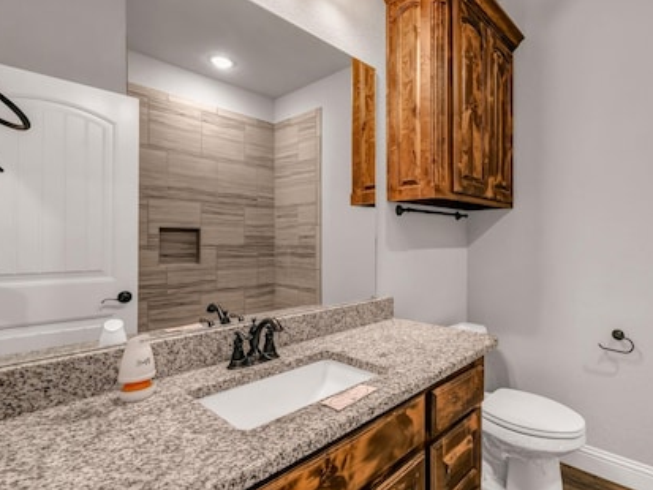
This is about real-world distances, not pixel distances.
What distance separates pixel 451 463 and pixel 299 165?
3.85 feet

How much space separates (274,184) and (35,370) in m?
0.79

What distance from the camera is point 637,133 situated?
58.3 inches

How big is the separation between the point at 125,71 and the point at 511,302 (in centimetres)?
206

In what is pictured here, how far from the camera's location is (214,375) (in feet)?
3.54

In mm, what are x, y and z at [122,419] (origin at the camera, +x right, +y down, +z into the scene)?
(-410, 369, 853)

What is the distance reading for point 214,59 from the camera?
4.08 ft

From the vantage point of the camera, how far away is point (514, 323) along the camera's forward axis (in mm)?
1982

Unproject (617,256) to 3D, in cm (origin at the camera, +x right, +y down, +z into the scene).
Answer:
(150, 6, 156)

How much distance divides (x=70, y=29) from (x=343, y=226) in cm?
99

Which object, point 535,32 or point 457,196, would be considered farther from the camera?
point 535,32

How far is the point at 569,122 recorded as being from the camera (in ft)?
5.66

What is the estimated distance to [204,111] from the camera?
123 cm

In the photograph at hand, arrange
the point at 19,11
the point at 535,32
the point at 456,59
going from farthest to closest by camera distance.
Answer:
the point at 535,32, the point at 456,59, the point at 19,11

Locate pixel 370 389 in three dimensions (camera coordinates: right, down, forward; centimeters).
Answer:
(13, 37, 91)

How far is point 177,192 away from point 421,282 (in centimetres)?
127

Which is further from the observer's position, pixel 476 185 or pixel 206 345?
pixel 476 185

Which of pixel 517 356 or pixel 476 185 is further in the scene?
pixel 517 356

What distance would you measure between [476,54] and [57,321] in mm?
1873

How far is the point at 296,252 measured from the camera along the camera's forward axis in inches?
55.0

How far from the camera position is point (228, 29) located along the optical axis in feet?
4.14

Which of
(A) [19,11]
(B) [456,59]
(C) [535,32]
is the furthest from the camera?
(C) [535,32]

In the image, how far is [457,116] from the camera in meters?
1.51
